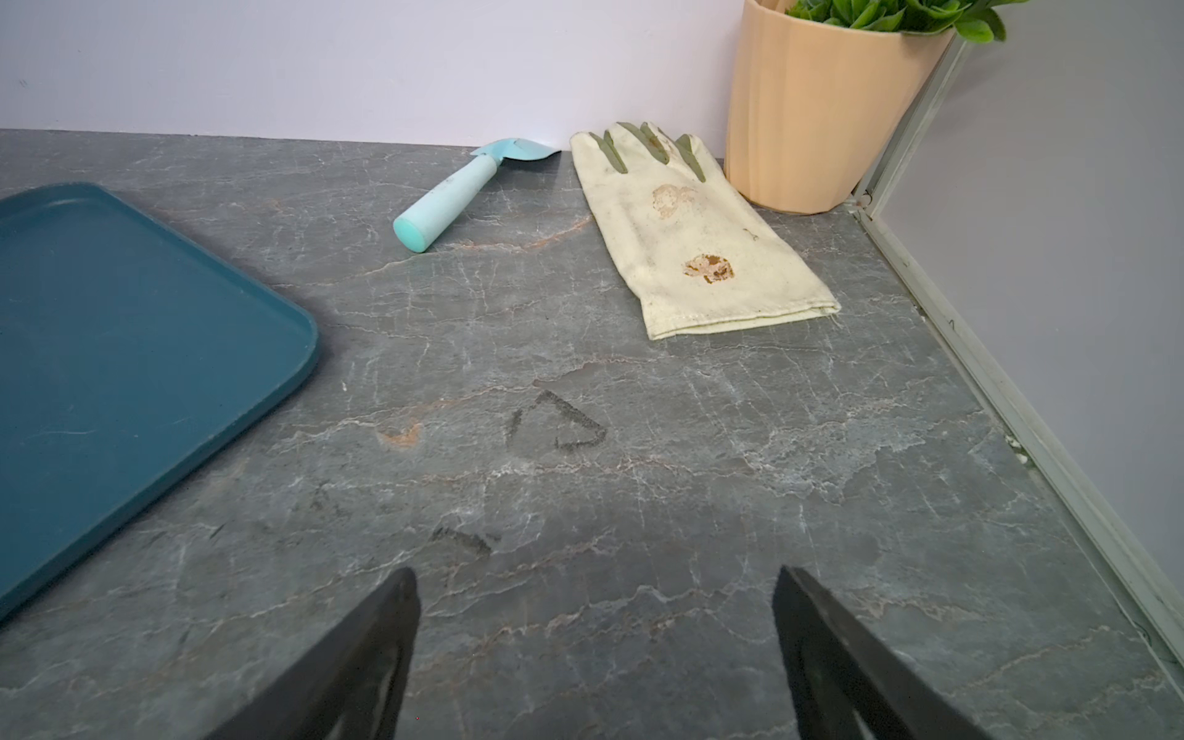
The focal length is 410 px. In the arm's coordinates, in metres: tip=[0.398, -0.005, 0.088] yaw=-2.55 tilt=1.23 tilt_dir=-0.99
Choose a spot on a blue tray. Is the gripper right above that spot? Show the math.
Blue tray: pixel (154, 350)
Where the gripper would land: (594, 665)
Offset right in the picture ~ -0.246 m
Offset up in the picture ~ 0.133 m
Picture right, in the arm's axes = (cos(yaw), sin(yaw)) = (cos(-2.55), sin(-2.55)) = (-0.830, -0.558)
Picture up, in the arm's axes = (-sin(yaw), cos(yaw)) = (0.558, -0.830)
Move = offset right * picture right + offset up * picture up = -0.246 * (-0.830, -0.558) + 0.133 * (0.558, -0.830) = (0.278, 0.027) m
New position = tip + move = (0.398, -0.005) + (0.278, 0.027) = (0.676, 0.022) m
Length of the move = sqrt(0.278**2 + 0.027**2) = 0.279 m
Lined up (within 0.02 m)? 0.279 >= 0.02, so no
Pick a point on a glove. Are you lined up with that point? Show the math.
Glove: pixel (713, 273)
Where the gripper would land: (594, 665)
Offset right in the picture ~ 0.080 m
Offset up in the picture ~ 0.207 m
Picture right, in the arm's axes = (cos(yaw), sin(yaw)) = (cos(-2.55), sin(-2.55)) = (-0.830, -0.558)
Picture up, in the arm's axes = (-sin(yaw), cos(yaw)) = (0.558, -0.830)
Move = offset right * picture right + offset up * picture up = 0.080 * (-0.830, -0.558) + 0.207 * (0.558, -0.830) = (0.049, -0.216) m
New position = tip + move = (0.398, -0.005) + (0.049, -0.216) = (0.447, -0.221) m
Length of the move = sqrt(0.049**2 + (-0.216)**2) = 0.221 m
Lined up (within 0.02 m)? 0.221 >= 0.02, so no
